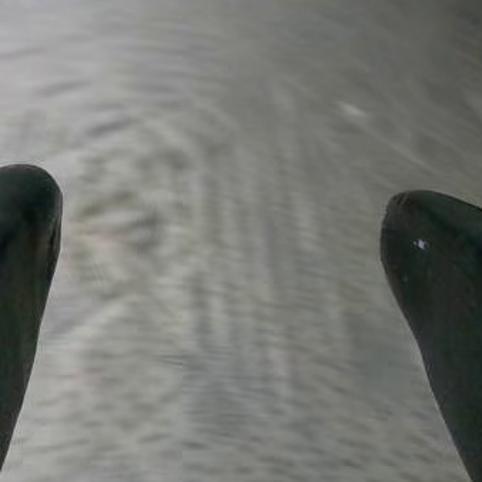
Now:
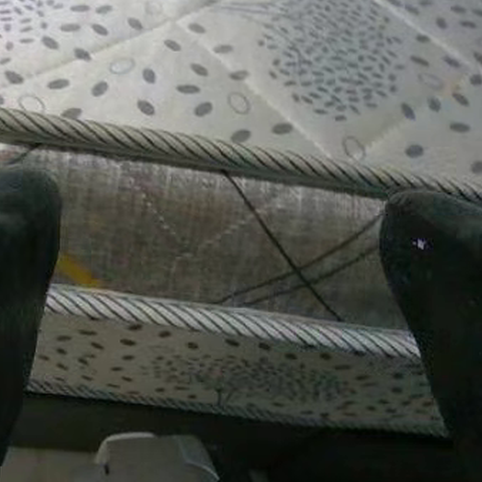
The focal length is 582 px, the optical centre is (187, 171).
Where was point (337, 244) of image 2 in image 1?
out of view
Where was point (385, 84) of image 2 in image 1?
out of view
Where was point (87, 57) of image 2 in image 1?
out of view
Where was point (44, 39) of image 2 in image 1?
out of view
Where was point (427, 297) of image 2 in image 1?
on the gripper
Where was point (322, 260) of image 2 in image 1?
out of view
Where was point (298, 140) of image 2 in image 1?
out of view
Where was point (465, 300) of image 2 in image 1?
on the gripper
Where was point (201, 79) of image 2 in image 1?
out of view
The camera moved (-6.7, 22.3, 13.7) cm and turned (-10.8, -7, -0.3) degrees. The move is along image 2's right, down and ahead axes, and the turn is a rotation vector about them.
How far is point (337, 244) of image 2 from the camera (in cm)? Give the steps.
In image 1: out of view, so can't triangulate
Estimated depth ~ 21.8 cm
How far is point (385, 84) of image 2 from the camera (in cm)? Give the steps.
In image 1: out of view, so can't triangulate
Estimated depth ~ 25.1 cm
